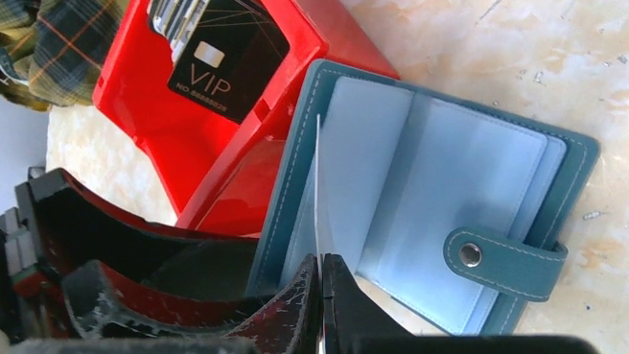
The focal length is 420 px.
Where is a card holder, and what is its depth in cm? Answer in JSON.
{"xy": [454, 177], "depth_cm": 17.7}
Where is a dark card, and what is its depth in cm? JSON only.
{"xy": [236, 50], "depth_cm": 17.9}
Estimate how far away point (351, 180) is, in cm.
17.4
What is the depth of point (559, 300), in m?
0.169
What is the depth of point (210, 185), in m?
0.181
